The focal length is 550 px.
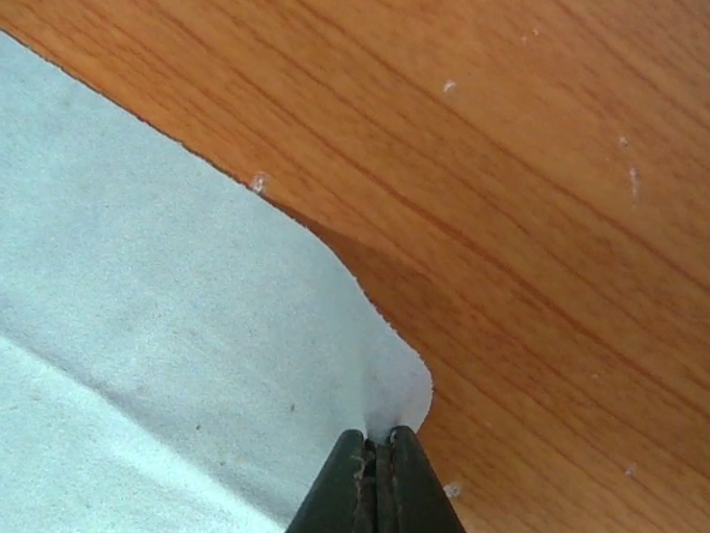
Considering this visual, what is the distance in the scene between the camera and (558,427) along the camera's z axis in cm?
10.1

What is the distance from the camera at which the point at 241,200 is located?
0.10m

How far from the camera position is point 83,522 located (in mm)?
117

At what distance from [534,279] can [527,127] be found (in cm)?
2.7

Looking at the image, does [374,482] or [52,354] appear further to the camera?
[52,354]

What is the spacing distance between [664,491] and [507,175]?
65mm

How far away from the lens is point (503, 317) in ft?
0.33

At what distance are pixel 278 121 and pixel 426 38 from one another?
0.101ft

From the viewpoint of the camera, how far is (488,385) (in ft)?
0.34

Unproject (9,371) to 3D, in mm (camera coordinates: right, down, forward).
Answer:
(-72, 22, 115)

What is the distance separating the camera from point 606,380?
99 millimetres

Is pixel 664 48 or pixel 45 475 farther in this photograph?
pixel 45 475

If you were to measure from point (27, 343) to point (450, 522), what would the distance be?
0.311 feet

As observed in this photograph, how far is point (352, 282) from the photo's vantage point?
0.10 m

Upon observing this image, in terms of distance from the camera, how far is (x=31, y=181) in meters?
0.11

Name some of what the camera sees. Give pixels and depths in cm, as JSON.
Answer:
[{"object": "cloth", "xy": [102, 348], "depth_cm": 11.2}]

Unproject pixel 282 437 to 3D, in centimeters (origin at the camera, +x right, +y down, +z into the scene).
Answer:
(-1.4, 3.3, 10.8)
